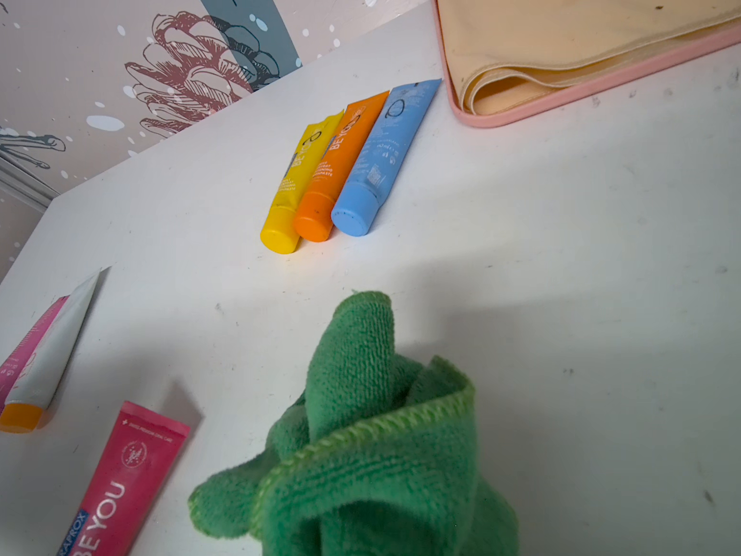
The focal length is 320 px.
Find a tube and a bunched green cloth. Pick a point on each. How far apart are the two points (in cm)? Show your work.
Tube: at (118, 489), depth ≈ 17.9 cm
Bunched green cloth: at (373, 448), depth ≈ 6.0 cm
Gap across the image ≈ 15.2 cm
Depth gap = 17.9 - 6.0 = 11.9 cm
Total distance = √(gap across the image² + depth gap²) = √(15.2² + 11.9²) = 19.3 cm
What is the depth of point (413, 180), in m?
0.200
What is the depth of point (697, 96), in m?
0.146
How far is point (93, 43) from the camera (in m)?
0.410
